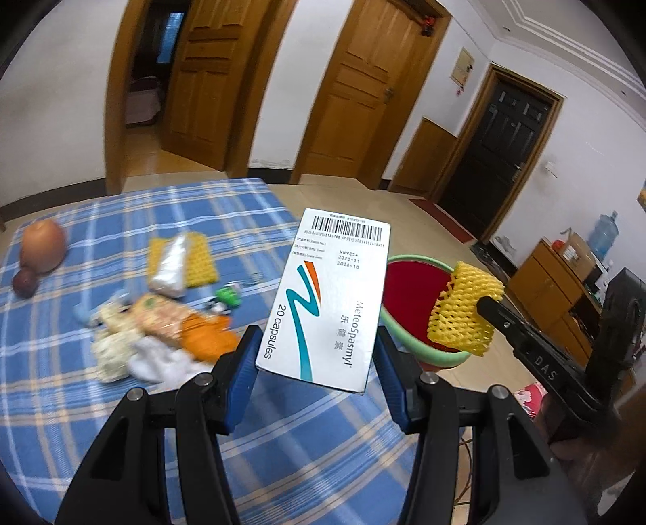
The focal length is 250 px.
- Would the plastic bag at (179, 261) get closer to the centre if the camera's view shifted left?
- yes
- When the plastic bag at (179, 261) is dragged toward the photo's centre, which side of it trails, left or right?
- left
